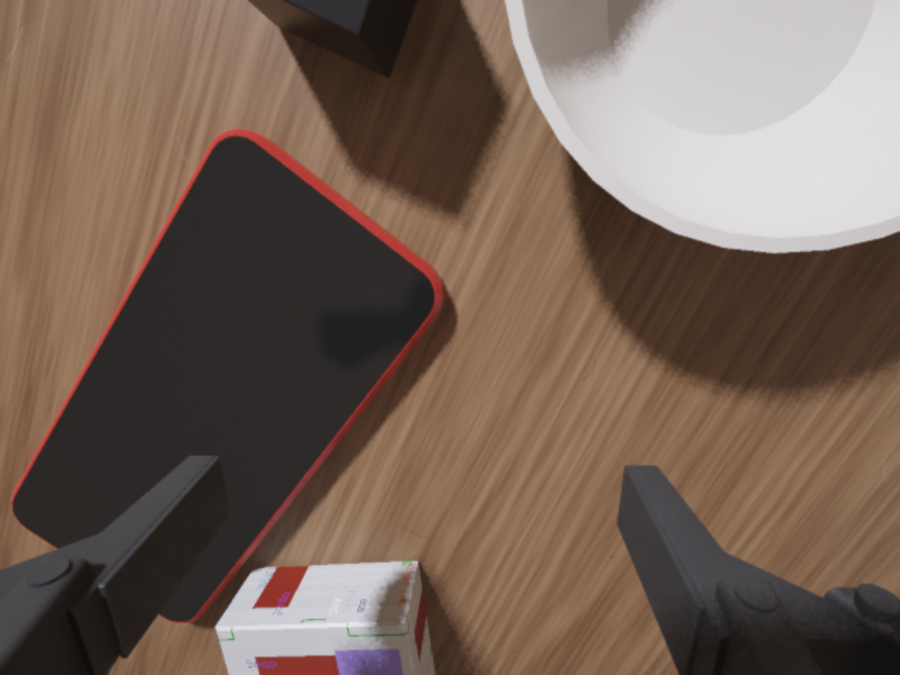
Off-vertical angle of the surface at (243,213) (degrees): 90 degrees
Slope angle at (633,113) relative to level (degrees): 34 degrees
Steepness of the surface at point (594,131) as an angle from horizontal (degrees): 54 degrees
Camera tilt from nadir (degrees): 15 degrees
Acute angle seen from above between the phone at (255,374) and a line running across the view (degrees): 52 degrees
